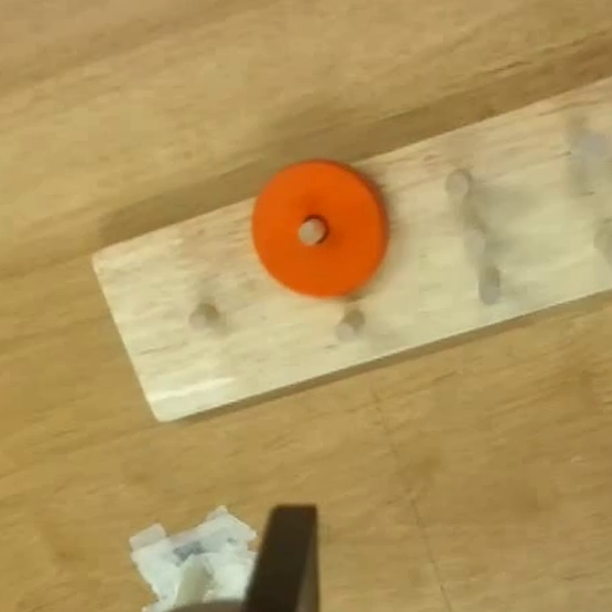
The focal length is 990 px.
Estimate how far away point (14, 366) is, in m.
0.308
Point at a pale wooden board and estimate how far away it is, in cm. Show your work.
Position in the image: (251, 364)
Edges: (471, 124), (530, 315)
Size in the image = sqrt((530 - 471)^2 + (315 - 124)^2) = 200 px
Real size ≈ 5.4 cm
Distance from the camera = focal length * real size / size in the image = 990 * 5.4 / 200 = 26.7 cm
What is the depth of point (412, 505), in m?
0.311
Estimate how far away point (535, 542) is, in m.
0.311
